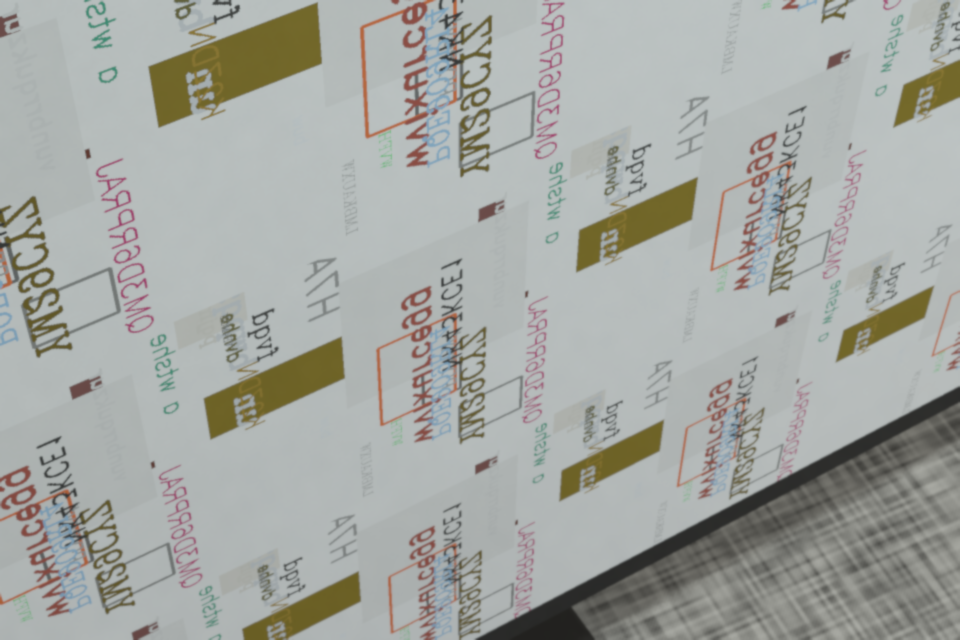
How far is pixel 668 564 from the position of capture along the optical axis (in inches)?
26.74

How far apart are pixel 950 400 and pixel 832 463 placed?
0.145ft

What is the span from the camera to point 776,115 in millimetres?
416

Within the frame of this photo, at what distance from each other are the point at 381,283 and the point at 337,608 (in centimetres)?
11.1

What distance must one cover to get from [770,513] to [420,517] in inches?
10.65

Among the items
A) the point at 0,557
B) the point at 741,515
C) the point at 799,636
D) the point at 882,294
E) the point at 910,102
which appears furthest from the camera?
the point at 799,636

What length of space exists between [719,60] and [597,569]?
17.9cm

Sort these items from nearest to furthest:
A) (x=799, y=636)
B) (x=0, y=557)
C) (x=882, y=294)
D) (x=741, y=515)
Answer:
1. (x=0, y=557)
2. (x=882, y=294)
3. (x=741, y=515)
4. (x=799, y=636)

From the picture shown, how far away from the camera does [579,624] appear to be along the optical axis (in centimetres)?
65.1

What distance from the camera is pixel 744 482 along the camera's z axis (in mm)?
533

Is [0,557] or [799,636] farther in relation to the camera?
[799,636]

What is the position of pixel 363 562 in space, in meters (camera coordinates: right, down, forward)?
(-0.027, 0.057, 0.452)

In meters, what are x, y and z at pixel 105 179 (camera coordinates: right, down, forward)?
(-0.063, -0.023, 0.320)

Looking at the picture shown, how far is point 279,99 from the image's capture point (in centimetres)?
33.0

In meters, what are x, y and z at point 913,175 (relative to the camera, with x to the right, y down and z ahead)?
(0.105, -0.035, 0.466)

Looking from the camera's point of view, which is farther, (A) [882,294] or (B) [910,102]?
(A) [882,294]

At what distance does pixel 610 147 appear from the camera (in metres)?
0.391

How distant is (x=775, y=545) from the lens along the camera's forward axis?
68.5cm

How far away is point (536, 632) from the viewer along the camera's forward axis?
2.128 feet

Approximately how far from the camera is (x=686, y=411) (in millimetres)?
486

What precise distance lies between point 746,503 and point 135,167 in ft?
0.889

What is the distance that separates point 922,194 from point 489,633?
162mm
